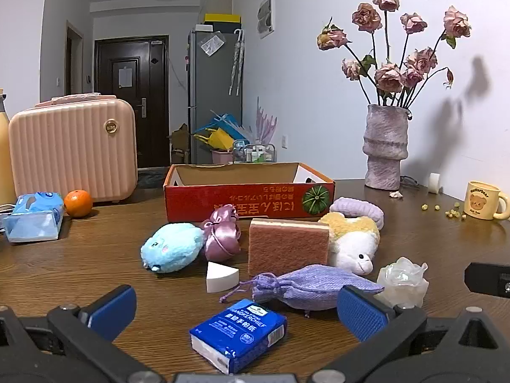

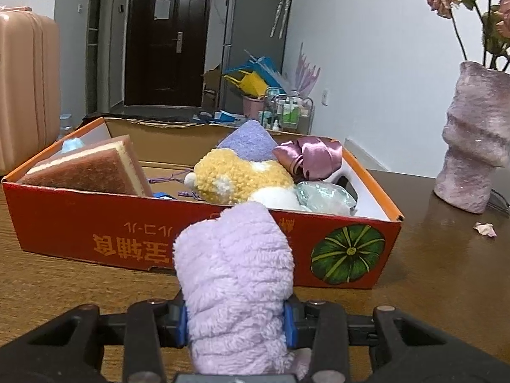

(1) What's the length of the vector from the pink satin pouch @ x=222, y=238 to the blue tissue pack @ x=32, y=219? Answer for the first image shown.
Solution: 13.1 inches
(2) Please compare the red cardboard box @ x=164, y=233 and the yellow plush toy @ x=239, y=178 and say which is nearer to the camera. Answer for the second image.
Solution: the red cardboard box
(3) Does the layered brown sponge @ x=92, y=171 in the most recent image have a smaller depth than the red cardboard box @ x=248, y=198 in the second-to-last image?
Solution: yes
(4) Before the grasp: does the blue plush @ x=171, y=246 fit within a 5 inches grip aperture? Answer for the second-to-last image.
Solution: yes
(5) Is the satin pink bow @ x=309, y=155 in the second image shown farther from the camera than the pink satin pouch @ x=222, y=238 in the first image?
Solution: no
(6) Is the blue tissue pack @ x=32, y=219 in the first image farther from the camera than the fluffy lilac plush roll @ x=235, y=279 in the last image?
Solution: yes
